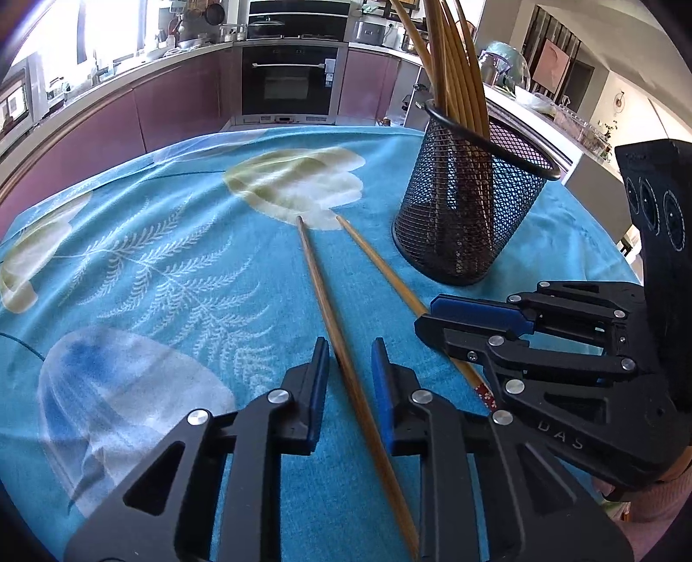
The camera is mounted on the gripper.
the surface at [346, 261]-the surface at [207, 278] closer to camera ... surface at [207, 278]
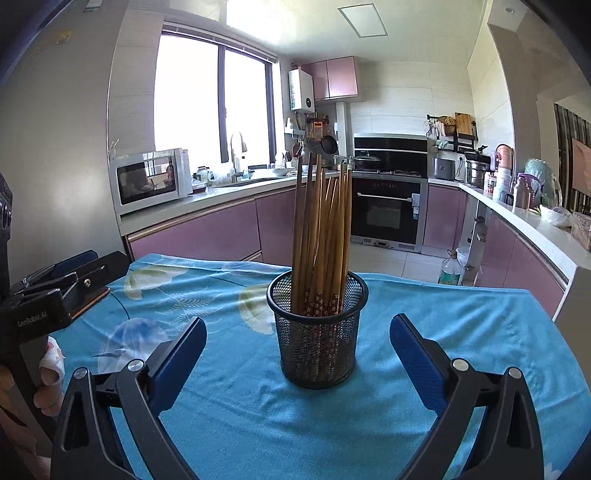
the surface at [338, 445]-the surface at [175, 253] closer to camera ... surface at [338, 445]
